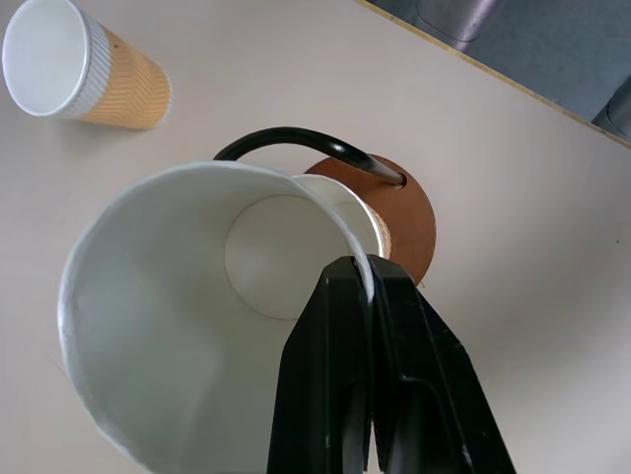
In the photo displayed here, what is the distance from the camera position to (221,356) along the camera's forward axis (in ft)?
0.392

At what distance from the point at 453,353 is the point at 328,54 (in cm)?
23.8

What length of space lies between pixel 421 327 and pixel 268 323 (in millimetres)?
97

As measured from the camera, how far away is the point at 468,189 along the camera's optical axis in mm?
235

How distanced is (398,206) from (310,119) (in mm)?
85

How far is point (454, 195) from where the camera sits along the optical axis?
237mm

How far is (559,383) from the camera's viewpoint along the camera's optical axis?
0.231 metres

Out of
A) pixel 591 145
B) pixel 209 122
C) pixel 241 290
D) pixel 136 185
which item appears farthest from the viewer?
pixel 209 122

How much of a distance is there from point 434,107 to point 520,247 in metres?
0.100

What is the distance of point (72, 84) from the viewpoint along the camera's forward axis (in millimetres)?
230

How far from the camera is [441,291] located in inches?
9.62

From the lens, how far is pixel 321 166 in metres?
0.253

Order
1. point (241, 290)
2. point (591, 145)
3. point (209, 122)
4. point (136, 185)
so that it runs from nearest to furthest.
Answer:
1. point (136, 185)
2. point (241, 290)
3. point (591, 145)
4. point (209, 122)

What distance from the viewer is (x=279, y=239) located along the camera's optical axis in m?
0.149

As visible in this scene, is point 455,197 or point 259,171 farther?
point 455,197

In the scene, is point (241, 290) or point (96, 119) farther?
point (96, 119)

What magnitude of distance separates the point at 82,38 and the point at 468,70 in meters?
0.229

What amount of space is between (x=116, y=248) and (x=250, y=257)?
0.074m

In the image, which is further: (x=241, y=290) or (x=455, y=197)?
(x=455, y=197)

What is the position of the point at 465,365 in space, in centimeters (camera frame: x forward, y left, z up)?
(6.2, -2.4, -2.0)

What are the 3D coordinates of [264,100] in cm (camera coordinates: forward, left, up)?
(27.0, 3.6, 9.7)

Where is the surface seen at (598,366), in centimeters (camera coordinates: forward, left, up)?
(22.5, -16.6, -7.5)

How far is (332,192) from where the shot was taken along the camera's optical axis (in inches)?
6.90
